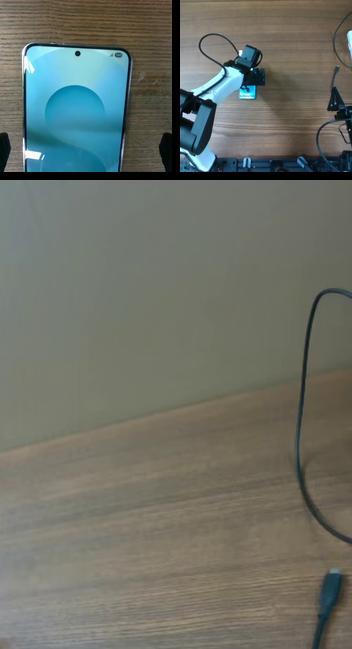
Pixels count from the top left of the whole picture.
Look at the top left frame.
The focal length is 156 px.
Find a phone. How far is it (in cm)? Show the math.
Pixel: (76, 110)
Edges: (23, 107), (127, 107)
Span in the image = 127 − 23 = 104 px
True span ≈ 7.4 cm
Depth = focal length × true span ÷ span in the image = 156 × 7.4 ÷ 104 = 11.1 cm
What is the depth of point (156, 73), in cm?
11.2
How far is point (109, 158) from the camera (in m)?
0.117
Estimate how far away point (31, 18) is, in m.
0.103
